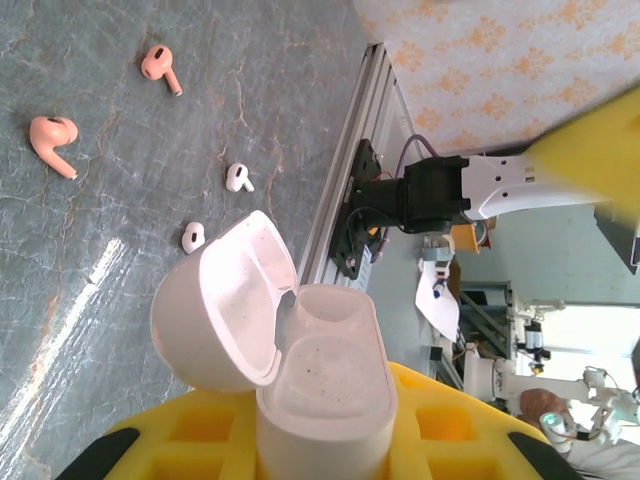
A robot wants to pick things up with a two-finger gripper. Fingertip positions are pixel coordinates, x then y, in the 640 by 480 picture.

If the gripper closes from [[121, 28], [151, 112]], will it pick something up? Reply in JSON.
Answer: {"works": false, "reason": "slips"}

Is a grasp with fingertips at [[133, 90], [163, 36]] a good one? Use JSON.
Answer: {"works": true}

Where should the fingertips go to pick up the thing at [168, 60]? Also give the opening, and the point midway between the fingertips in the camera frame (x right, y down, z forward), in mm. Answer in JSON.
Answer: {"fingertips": [[143, 30], [167, 110]], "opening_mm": 50, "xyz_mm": [-104, -111, 255]}

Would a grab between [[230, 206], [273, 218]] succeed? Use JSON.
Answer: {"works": false, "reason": "misses"}

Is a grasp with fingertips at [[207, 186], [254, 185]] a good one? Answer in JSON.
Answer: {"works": true}

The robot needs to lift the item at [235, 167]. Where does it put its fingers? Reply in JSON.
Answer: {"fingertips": [[211, 169], [249, 185]]}

